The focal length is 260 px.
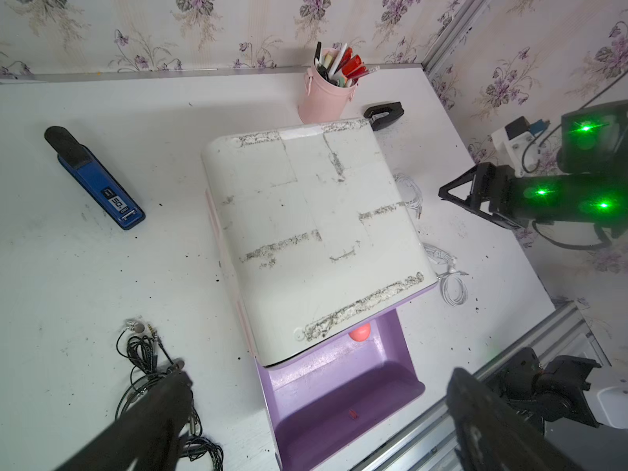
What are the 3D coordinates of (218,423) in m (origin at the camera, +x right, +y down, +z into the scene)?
(-0.130, 0.241, 0.366)

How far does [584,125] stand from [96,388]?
64.6cm

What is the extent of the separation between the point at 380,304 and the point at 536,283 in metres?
0.62

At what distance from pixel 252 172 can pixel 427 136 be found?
0.60 meters

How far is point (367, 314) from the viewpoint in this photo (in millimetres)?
236

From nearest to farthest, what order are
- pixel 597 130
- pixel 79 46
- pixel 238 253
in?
1. pixel 238 253
2. pixel 597 130
3. pixel 79 46

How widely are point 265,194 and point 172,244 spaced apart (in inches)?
10.18

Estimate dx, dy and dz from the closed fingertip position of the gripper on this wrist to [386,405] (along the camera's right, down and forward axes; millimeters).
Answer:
(91, 154, 243)

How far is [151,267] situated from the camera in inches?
15.80

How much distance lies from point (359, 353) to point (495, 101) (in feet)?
2.37

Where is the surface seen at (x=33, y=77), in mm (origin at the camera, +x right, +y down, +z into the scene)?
(-467, -247, 446)

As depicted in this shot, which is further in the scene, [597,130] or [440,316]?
[440,316]

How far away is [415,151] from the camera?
0.65 m

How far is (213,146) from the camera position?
0.24m

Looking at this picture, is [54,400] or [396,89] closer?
[54,400]

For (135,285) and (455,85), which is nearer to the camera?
(135,285)

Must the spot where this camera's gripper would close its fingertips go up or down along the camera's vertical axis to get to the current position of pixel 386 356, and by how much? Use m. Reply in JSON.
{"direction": "down", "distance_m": 0.124}

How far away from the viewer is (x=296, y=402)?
386 millimetres

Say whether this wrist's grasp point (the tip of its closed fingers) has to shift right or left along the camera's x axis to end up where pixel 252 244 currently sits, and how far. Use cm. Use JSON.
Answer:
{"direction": "left", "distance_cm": 5.4}

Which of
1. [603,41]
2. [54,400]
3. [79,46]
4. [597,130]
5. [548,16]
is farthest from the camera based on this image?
[548,16]

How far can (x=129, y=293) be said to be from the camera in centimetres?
38.3

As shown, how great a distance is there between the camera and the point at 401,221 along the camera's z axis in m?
0.28

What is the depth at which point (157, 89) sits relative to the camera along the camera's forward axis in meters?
0.50

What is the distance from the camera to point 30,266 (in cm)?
36.0

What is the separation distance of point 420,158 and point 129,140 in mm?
613

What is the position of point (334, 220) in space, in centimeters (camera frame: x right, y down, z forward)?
(2.0, -1.3, 25.2)

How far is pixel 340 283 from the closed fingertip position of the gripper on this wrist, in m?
0.14
